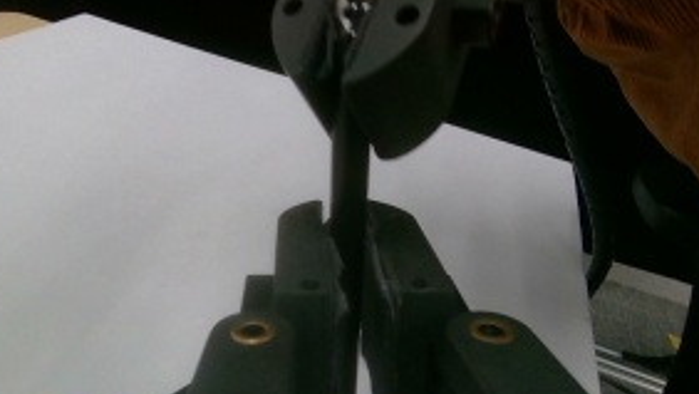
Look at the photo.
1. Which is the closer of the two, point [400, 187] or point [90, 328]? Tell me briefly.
Point [90, 328], it seems.
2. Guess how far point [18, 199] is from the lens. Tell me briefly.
Looks like 28 centimetres.
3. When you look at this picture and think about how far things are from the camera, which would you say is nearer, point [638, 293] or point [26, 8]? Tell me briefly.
point [26, 8]
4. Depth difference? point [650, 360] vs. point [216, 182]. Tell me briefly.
My estimate is 96 centimetres.
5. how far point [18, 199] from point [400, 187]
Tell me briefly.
Approximately 24 centimetres.
